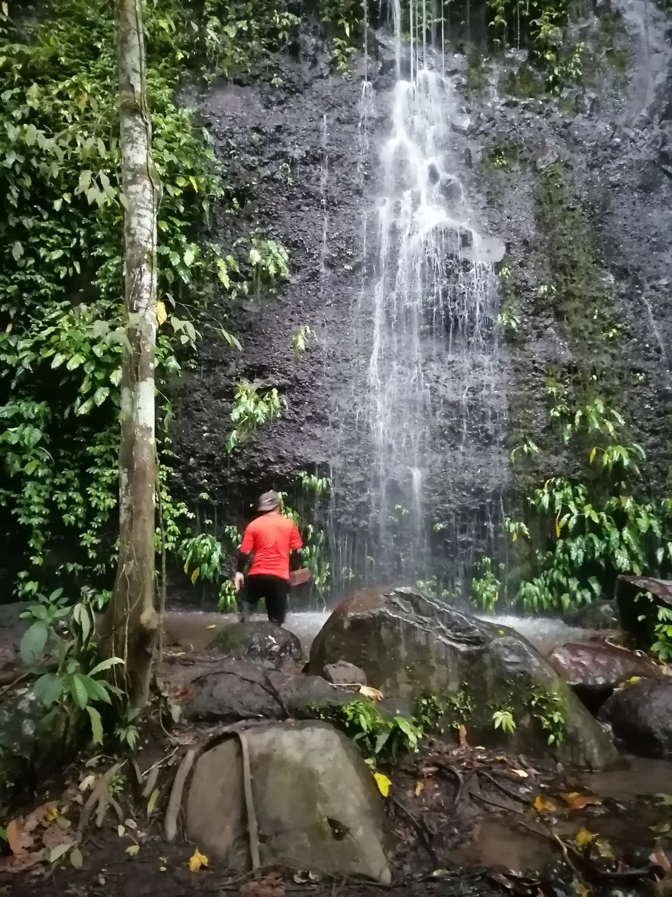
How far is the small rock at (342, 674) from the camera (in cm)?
489.8
